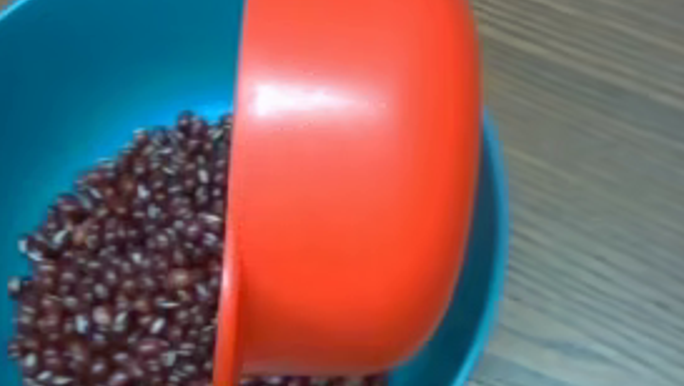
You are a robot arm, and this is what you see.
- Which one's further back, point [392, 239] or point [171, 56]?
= point [171, 56]
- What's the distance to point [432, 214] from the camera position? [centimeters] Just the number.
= 10.4
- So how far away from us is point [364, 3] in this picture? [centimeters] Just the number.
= 10.7
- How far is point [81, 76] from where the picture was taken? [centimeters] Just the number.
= 25.6
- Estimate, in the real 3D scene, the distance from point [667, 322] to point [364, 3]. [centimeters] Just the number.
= 21.8
